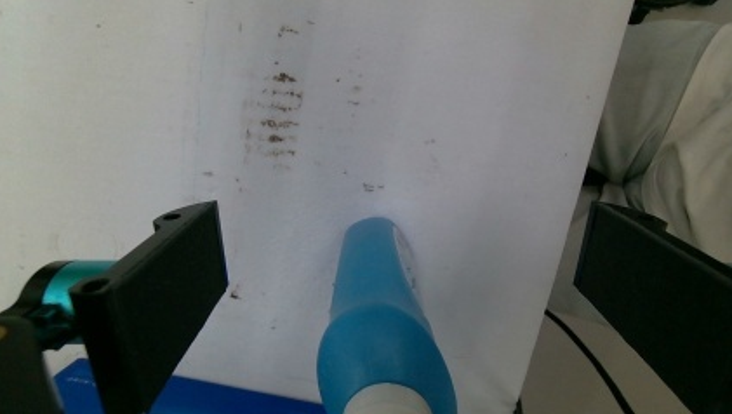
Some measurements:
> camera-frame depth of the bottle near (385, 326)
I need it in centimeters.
14.5 centimeters
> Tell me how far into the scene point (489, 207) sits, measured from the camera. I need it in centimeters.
29.6 centimeters
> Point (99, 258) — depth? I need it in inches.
12.3 inches
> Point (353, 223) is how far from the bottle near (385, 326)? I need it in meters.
0.158 meters
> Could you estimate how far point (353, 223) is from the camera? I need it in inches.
11.7 inches
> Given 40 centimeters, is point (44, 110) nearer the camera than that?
yes
